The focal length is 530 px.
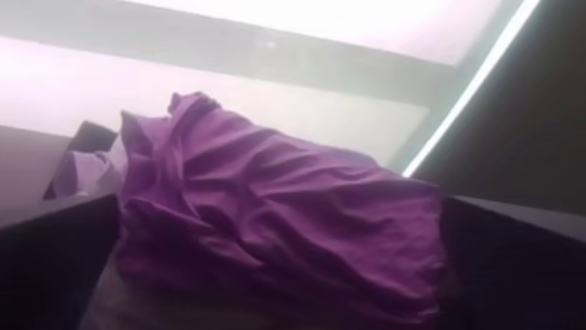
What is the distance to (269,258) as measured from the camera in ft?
1.461

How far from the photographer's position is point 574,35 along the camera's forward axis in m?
0.805

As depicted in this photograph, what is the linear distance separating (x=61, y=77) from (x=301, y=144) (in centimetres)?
40.5

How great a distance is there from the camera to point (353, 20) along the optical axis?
2.326ft

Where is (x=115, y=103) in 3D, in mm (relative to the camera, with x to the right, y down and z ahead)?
(-270, -89, 764)

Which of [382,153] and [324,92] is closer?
[324,92]

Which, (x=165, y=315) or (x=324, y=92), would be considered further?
(x=324, y=92)

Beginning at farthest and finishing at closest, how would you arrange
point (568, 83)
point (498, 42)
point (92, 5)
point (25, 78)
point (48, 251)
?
point (568, 83), point (498, 42), point (25, 78), point (92, 5), point (48, 251)

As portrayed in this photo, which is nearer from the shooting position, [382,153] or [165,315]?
[165,315]

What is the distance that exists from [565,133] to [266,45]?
71.8 cm

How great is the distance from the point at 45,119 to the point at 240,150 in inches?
17.79

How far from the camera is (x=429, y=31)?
29.20 inches

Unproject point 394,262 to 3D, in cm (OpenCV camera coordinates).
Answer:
(9.3, 9.2, 47.7)

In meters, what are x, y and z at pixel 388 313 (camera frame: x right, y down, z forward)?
(0.085, 0.137, 0.458)

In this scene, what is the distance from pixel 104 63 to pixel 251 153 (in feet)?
1.136

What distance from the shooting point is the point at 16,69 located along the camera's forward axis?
685 millimetres

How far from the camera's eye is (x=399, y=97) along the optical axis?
0.844m

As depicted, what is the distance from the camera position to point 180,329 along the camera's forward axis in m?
0.447

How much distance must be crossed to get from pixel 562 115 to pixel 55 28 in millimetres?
946

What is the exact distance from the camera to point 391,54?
0.768 meters

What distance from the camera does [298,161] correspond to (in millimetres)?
502

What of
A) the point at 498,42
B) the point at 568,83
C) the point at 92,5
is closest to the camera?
the point at 92,5

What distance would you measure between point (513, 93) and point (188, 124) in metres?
0.665
